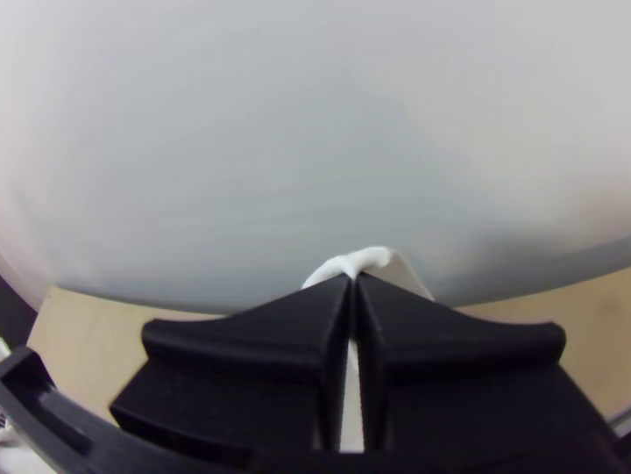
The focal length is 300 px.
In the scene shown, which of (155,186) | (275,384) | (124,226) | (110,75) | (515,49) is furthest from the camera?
(124,226)

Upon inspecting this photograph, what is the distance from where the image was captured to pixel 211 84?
17.9 centimetres

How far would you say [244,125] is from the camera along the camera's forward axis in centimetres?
20.0

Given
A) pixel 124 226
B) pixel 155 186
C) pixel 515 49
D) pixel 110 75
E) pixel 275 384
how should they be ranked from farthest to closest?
1. pixel 124 226
2. pixel 155 186
3. pixel 110 75
4. pixel 515 49
5. pixel 275 384

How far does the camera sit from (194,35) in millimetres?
153

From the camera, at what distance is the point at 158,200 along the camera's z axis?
26.1 centimetres

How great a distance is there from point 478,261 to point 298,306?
0.269m

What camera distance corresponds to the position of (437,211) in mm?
238

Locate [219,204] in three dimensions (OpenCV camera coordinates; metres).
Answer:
(-0.085, -0.027, 0.255)

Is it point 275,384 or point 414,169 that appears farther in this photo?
point 414,169

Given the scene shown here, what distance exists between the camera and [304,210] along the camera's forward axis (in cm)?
25.0

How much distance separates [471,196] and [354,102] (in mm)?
125

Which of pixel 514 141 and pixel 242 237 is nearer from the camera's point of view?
pixel 514 141

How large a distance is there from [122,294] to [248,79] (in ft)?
1.303

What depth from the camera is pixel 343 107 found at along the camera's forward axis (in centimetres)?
18.4

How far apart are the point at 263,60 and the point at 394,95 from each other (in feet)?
0.291

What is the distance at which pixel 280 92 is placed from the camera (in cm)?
18.1

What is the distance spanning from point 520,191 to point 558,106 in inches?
3.30

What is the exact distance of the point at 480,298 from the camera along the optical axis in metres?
0.320

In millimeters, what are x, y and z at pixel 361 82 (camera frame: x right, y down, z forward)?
(27, -97, 171)

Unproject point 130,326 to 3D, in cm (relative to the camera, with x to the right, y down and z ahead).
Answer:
(-24.8, 12.4, 33.3)

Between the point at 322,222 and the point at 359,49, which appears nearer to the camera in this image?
the point at 359,49

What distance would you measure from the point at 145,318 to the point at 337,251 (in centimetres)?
26.5
